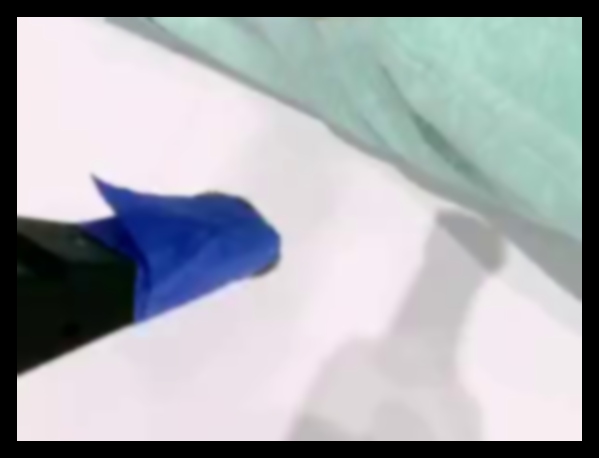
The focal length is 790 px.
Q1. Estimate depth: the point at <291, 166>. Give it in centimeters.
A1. It's roughly 17.8 centimetres from the lens.

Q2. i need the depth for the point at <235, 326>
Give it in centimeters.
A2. Around 17.6 centimetres.

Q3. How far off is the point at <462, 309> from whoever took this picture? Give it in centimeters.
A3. Depth: 14.6 centimetres.

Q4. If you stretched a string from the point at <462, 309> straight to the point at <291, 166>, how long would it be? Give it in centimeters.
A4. roughly 5.5 centimetres

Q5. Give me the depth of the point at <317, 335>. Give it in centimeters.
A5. Estimated at 16.3 centimetres.

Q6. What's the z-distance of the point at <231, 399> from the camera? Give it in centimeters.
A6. Roughly 17.2 centimetres from the viewpoint.

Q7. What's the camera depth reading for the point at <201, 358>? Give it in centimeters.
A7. It's roughly 17.9 centimetres from the lens.

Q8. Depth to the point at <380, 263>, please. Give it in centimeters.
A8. The depth is 15.8 centimetres.

